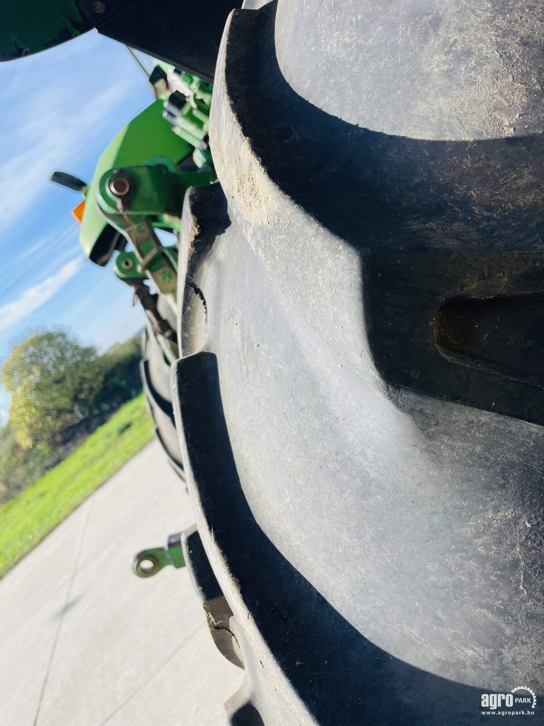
The distance between the camera and the green painted metal part @ (130, 153) comes out to 12.6 ft.
